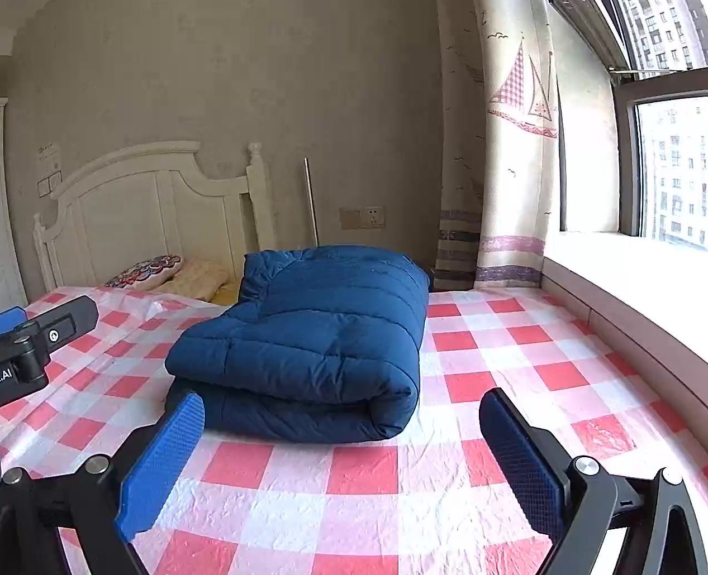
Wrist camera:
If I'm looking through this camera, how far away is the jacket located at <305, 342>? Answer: 28.6 cm
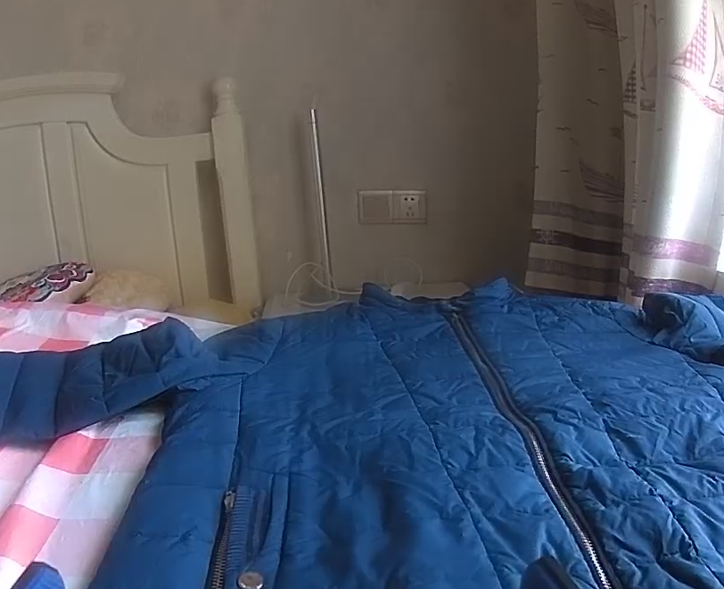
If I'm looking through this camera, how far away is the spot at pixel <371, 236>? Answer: 135.6 cm
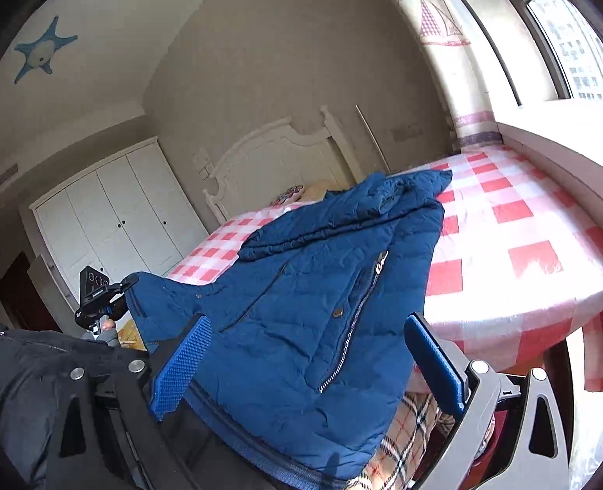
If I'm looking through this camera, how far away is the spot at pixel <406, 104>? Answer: 104.0 cm
